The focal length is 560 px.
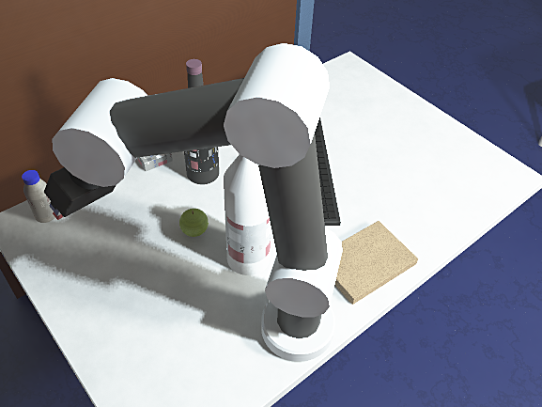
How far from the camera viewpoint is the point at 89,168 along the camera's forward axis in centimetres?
75.3

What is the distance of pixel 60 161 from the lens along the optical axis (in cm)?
75.8

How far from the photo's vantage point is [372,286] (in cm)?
107.9

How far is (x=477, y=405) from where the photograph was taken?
1589 millimetres

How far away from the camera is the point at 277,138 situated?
632mm

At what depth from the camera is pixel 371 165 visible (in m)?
1.334

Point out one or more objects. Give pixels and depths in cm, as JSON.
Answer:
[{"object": "box", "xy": [371, 261], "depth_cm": 111.8}, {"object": "bottle", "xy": [246, 218], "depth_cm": 98.3}]

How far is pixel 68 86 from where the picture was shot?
142.7 centimetres

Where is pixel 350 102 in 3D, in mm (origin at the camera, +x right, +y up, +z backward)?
(217, 272, -1495)

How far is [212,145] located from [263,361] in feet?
1.522

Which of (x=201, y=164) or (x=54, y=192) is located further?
(x=201, y=164)

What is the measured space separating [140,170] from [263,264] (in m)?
0.400

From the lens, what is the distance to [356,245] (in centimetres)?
114.4

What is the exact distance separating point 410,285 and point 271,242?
29.4 centimetres

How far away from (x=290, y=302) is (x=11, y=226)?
0.659 m

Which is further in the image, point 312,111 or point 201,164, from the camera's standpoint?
point 201,164

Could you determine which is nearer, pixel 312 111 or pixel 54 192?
pixel 312 111

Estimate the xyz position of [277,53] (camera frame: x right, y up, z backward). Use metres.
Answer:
(0.008, 0.178, -0.655)
